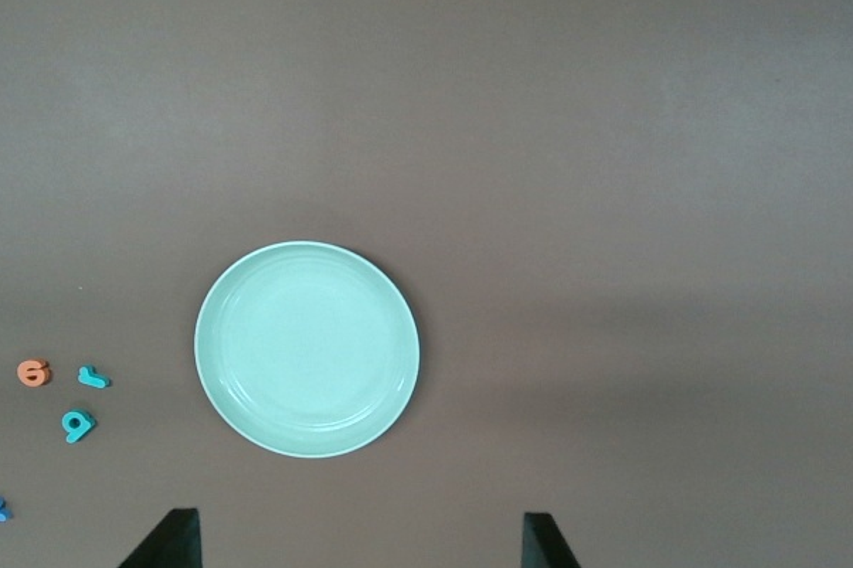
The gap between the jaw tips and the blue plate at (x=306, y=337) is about 348 mm.
